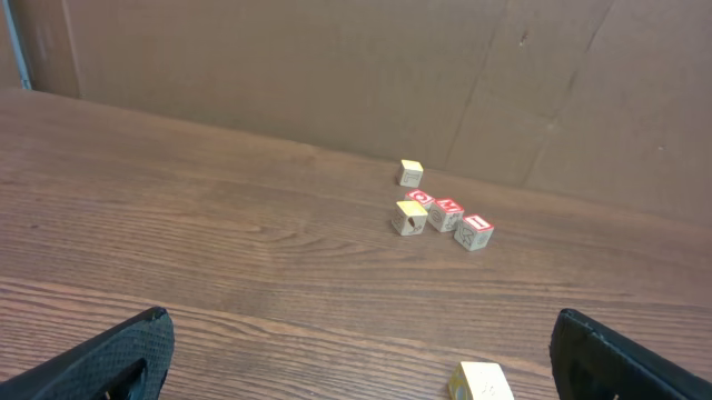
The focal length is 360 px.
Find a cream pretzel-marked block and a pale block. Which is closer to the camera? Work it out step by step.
Cream pretzel-marked block: pixel (408, 220), depth ~ 42.0 cm
Pale block: pixel (408, 176), depth ~ 53.2 cm
Depths: 42.0 < 53.2
Closer: cream pretzel-marked block
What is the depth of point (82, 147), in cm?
46.0
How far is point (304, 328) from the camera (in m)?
0.291
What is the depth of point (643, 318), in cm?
38.7
